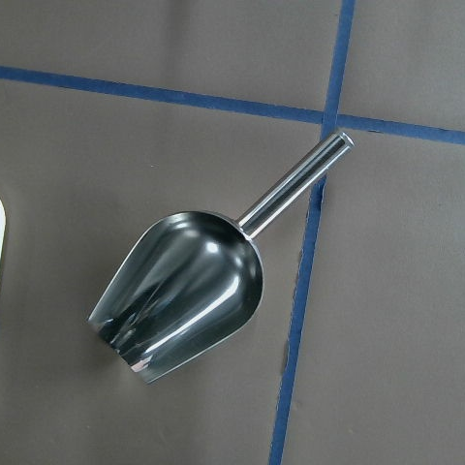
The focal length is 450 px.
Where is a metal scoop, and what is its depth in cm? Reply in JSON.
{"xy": [183, 296], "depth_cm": 33.3}
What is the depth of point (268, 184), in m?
0.358
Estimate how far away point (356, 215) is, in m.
0.357
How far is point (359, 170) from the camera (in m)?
0.355
